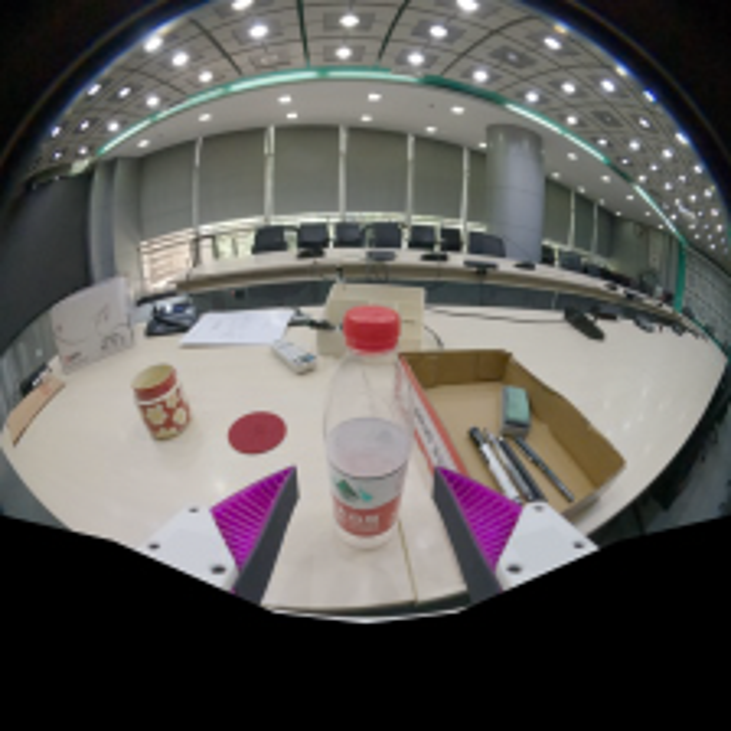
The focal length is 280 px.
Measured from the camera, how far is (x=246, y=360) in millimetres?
577

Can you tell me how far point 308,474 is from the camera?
0.327 metres

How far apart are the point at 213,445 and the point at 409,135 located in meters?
6.058

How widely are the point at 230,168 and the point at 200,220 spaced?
1080mm

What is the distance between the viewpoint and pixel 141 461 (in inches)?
11.77

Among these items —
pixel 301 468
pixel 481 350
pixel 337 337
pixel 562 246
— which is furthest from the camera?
pixel 562 246

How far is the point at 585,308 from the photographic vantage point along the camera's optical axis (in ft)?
7.318

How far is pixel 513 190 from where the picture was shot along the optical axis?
3.238 m

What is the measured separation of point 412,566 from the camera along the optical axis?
0.221m

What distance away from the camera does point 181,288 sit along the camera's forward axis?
1.672 meters

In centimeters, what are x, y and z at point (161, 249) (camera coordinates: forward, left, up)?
(388.0, 379.0, 210.5)

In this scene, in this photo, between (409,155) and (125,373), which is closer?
(125,373)

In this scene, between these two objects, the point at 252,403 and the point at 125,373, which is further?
the point at 125,373

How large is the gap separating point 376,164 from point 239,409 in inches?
216.80

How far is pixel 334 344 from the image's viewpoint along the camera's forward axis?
588mm

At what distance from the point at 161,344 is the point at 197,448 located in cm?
49.9

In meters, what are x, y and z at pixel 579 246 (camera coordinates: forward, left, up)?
(5.651, -5.838, 3.237)

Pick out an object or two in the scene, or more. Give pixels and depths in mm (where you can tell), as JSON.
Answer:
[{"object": "open cardboard box", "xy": [491, 406], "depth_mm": 453}, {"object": "white box", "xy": [409, 324], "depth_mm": 583}, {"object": "pale table", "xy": [132, 484]}, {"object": "flat red disc", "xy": [256, 432], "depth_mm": 387}, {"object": "clear plastic bottle", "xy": [367, 451]}, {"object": "patterned cup", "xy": [161, 399], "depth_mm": 324}]
